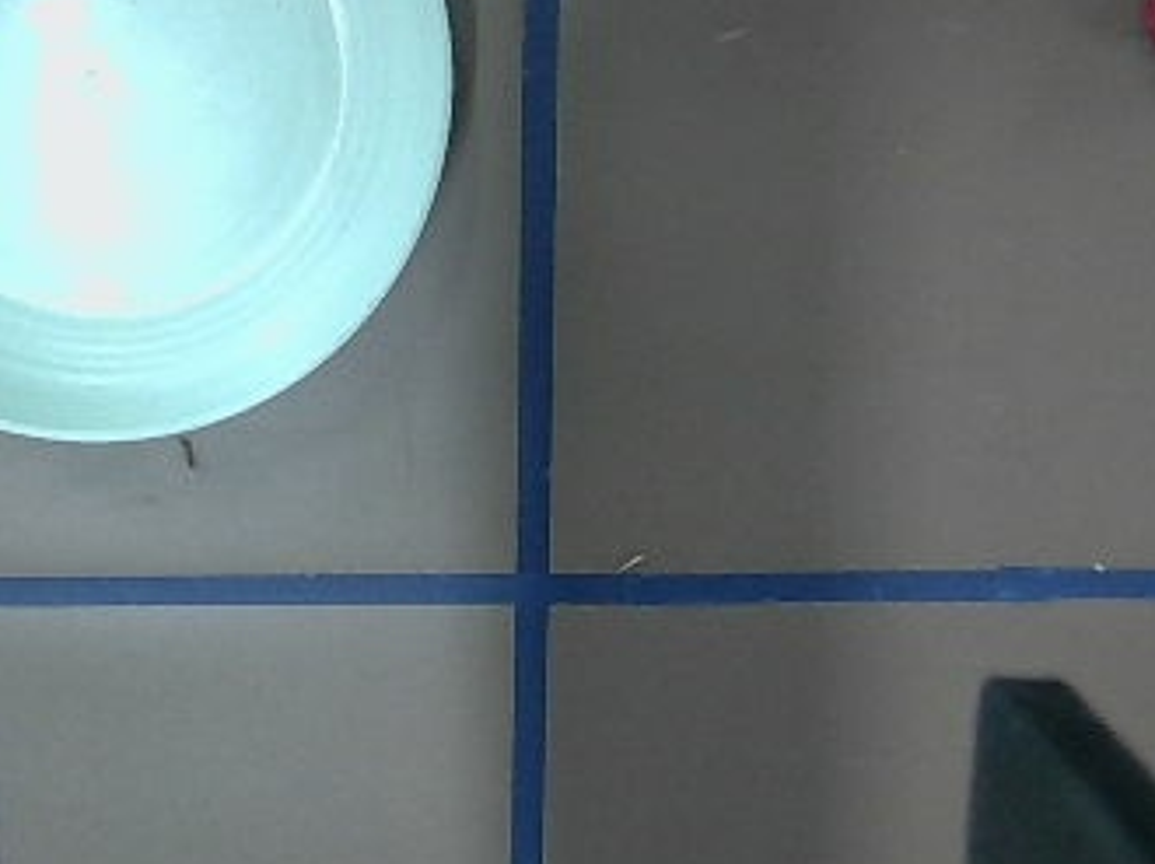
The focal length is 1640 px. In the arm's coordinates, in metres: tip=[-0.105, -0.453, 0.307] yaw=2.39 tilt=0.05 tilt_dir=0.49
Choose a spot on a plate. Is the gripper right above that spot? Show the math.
Plate: at (78, 22)
Where the gripper would land: (445, 178)
Error right in the image ≈ -0.098 m
Error up in the image ≈ 0.044 m
Image right, in the arm's axes = (cos(yaw), sin(yaw)) = (cos(2.39), sin(2.39)) = (-0.731, 0.683)
Image up, in the arm's axes = (-sin(yaw), cos(yaw)) = (-0.683, -0.731)
Move = error right × image right + error up × image up = -0.098 × (-0.731, 0.683) + 0.044 × (-0.683, -0.731) = (0.042, -0.099) m
Target = tip + move = (-0.105, -0.453) + (0.042, -0.099) = (-0.063, -0.552) m
Distance to move = √(0.042² + (-0.099)²) = 0.108 m
Lined up (within 0.02 m)? 0.108 ≥ 0.02, so no
